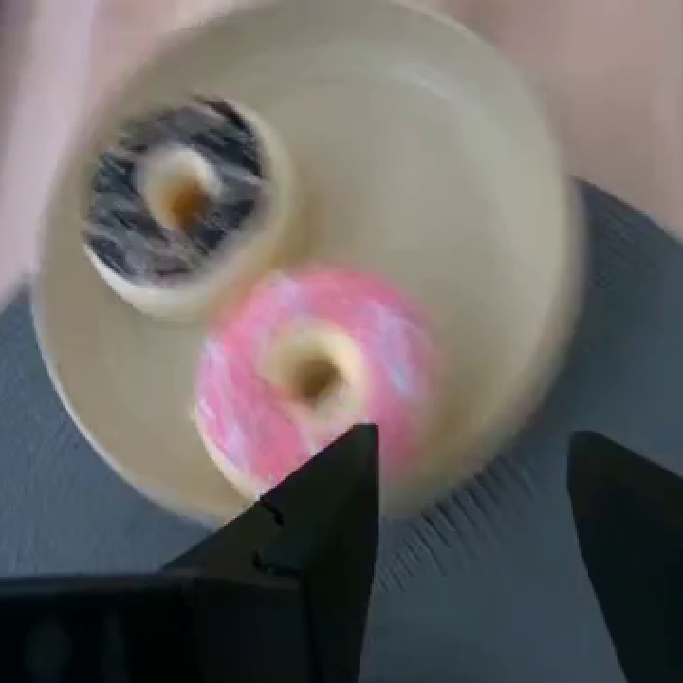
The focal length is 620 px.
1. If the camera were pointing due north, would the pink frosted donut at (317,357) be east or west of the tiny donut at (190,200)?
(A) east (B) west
A
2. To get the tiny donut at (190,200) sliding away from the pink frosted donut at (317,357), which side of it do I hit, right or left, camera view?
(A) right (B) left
A
